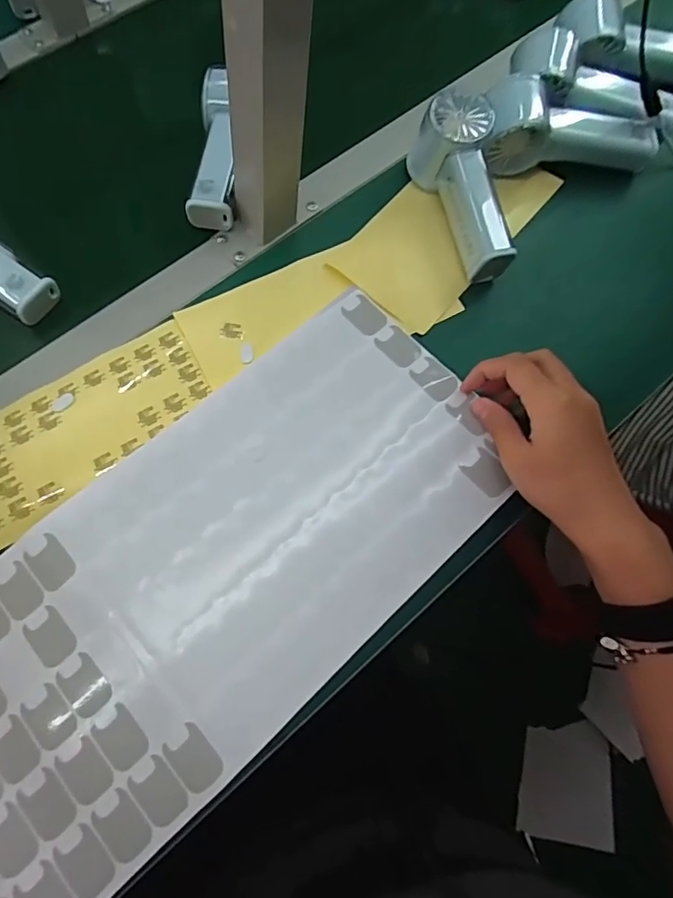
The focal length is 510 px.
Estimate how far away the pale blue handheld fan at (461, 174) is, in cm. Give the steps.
Opposite edges: (444, 89), (476, 284)
Actual span ≈ 16.3 cm
Span in the image = sqrt((476 - 444)^2 + (284 - 89)^2) = 198 px
Distance = focal length * actual span / span in the image = 510 * 16.3 / 198 = 42.0 cm
